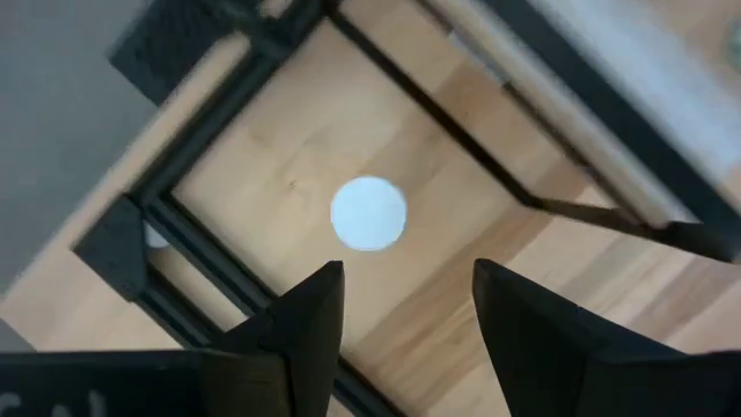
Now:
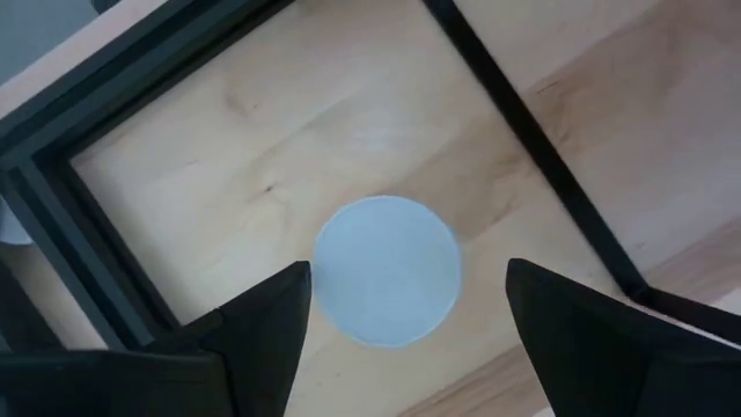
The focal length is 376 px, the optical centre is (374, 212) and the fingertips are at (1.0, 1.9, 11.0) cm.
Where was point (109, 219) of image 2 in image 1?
[204, 224]
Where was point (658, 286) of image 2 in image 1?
[542, 195]
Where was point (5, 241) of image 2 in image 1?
[153, 247]
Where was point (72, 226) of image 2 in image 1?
[188, 230]
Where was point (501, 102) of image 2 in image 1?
[421, 101]
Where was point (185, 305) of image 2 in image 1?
[264, 270]
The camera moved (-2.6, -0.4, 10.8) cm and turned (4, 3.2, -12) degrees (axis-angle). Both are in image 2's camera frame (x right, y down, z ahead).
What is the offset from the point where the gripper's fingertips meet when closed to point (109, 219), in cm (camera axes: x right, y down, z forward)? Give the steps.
Same point in image 1: (204, 224)
Lens distortion: small
Corrected for the turn = (204, 224) rotated by (-4, -3.2, 12) degrees = (176, 212)
Disparity in x = 176 - 109 = 67 px
Pixels from centre = 176 - 374 = -198 px
Depth = (focal length * move right - pixels from centre * move ahead) / disparity = (376 * (-2.6) - (-198) * 10.8) / 67 = (-977.6 - (-2138.4)) / 67 = 1160.8 / 67 = 17.3 cm
Right of the camera = (x - centre x) * depth / focal length = (109 - 374) * 17.3 / 376 = -12.2 cm
Down from the camera = (y - centre y) * depth / focal length = (219 - 212) * 17.3 / 376 = 0.3 cm
From the fingertips = (right, down, depth) - fingertips = (-12.2, 0.3, 17.3) - (1.0, 1.9, 11.0) = (-13.2, -1.6, 6.3) cm
If I closed now, would that point be between the fingertips? no
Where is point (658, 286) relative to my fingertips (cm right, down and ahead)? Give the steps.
Same point in image 1: (542, 195)
Lens distortion: small
Corrected for the turn = (542, 195) rotated by (-4, -3.2, 12) degrees = (515, 254)
Disparity in x = 515 - 658 = -143 px
Pixels from centre = 515 - 374 = 141 px
Depth = (focal length * move right - pixels from centre * move ahead) / disparity = (376 * (-2.6) - 141 * 10.8) / (-143) = (-977.6 - 1522.8) / (-143) = -2500.4 / (-143) = 17.5 cm
Right of the camera: about 13.4 cm
Down from the camera: about 3.5 cm
From the fingertips = (right, down, depth) - fingertips = (13.4, 3.5, 17.5) - (1.0, 1.9, 11.0) = (12.4, 1.6, 6.5) cm
If I closed now, would that point be between the fingertips? no
